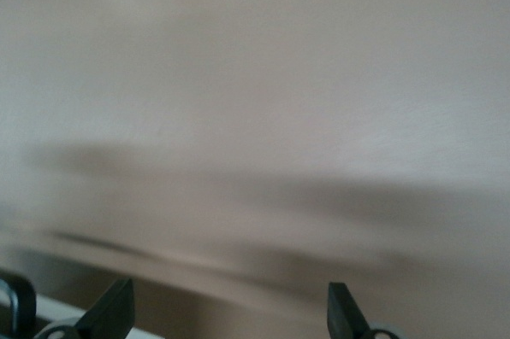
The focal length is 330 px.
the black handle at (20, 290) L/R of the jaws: Left
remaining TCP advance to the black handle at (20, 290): 6.9 cm
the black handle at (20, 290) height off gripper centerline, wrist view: 3.6 cm down
